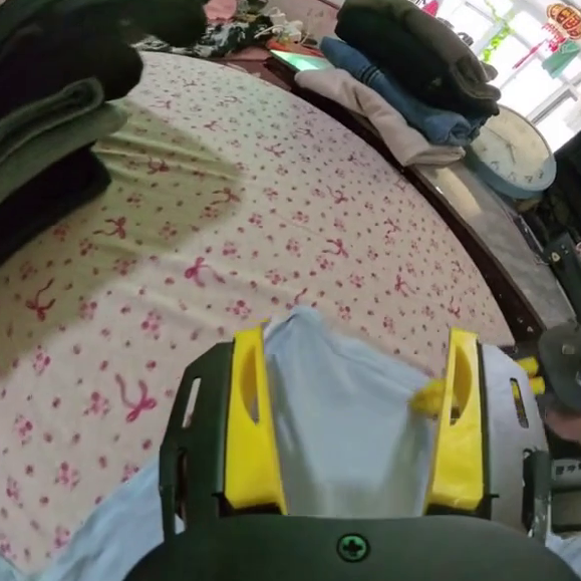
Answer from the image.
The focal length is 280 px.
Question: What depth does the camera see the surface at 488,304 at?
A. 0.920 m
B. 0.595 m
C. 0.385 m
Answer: C

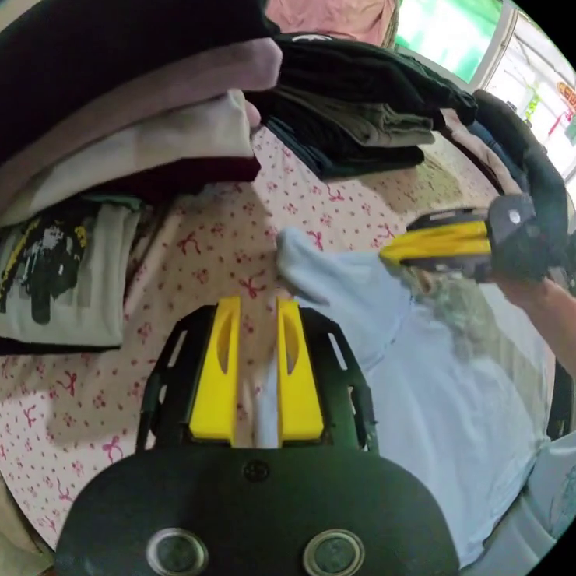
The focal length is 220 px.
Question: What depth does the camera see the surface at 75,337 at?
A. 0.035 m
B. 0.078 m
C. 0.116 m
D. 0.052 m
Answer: C

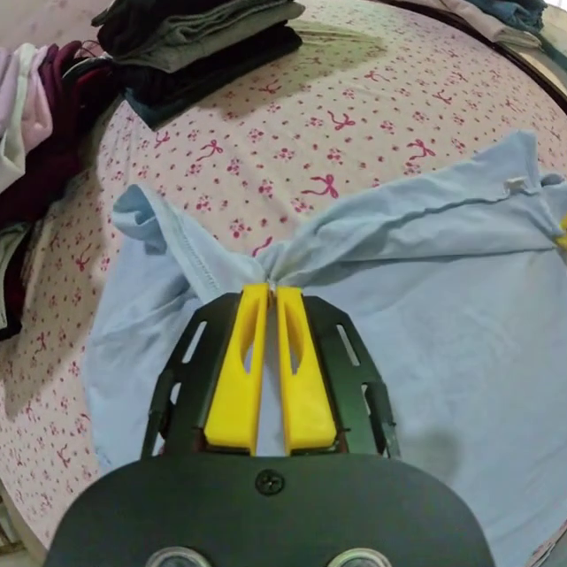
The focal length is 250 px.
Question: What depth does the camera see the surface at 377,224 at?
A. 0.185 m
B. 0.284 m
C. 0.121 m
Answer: A

